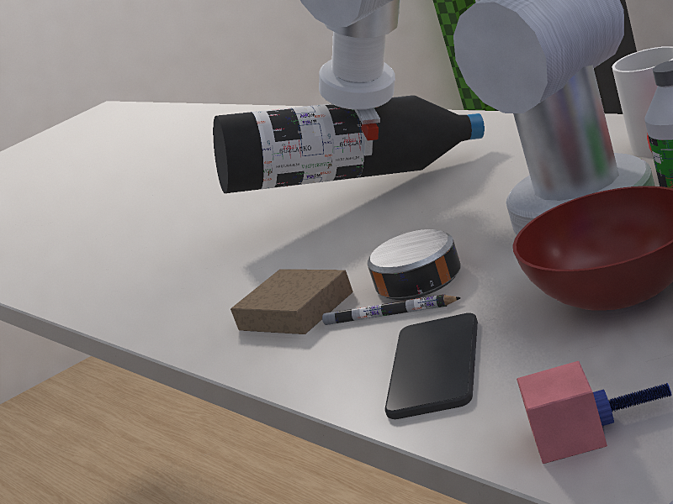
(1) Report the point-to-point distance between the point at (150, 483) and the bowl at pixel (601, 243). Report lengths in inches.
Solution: 74.1
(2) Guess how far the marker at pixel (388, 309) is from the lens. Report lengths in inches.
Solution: 42.9
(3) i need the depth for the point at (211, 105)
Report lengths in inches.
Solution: 82.0
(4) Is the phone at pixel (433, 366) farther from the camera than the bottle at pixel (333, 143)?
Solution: No.
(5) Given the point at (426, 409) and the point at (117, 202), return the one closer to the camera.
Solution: point at (426, 409)
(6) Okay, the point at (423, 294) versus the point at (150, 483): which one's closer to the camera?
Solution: point at (423, 294)
